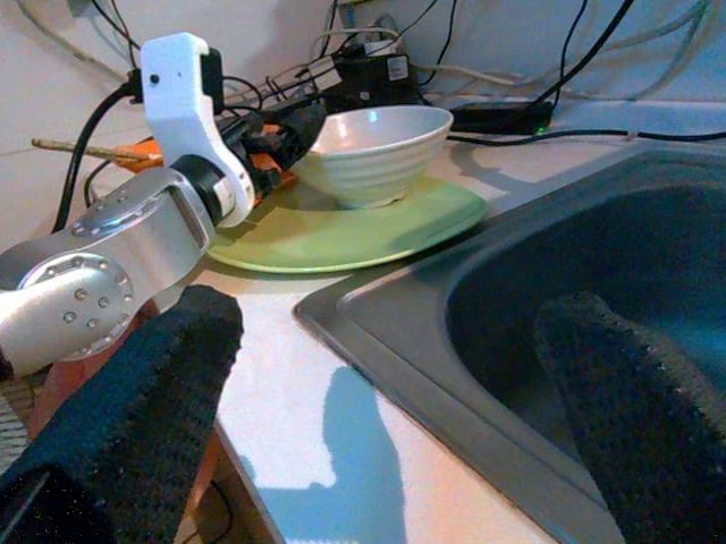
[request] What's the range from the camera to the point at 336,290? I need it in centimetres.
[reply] About 29 cm.
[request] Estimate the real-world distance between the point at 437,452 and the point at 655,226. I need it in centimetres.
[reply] About 33 cm.
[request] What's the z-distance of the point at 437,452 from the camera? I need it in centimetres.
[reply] About 18 cm.
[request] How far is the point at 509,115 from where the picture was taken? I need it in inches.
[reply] About 23 in.
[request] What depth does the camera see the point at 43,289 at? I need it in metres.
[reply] About 0.20 m.
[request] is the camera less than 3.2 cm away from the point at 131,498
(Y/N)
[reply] N.
